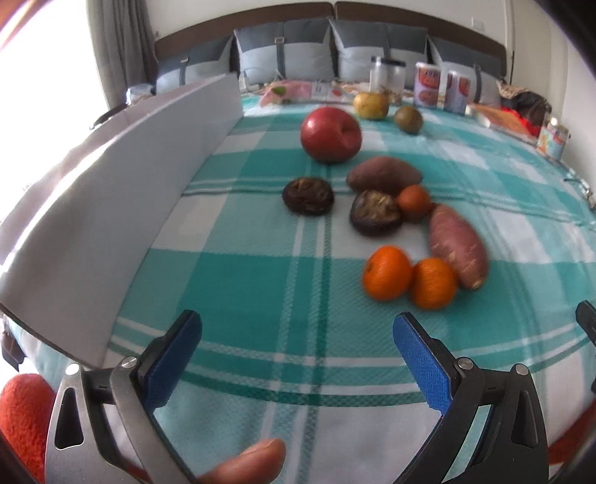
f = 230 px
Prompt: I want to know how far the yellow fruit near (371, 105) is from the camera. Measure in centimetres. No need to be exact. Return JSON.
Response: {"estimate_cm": 34}

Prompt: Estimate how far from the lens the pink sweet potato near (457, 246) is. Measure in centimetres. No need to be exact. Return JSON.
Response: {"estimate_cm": 12}

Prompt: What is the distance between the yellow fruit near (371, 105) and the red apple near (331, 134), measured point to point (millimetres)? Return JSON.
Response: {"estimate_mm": 193}

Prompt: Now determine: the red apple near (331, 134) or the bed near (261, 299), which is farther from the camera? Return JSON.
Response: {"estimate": "red apple"}

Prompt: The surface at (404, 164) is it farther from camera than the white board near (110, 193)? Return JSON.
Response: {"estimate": true}

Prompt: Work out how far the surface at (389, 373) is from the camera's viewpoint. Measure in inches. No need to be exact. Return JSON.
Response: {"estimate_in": 4}

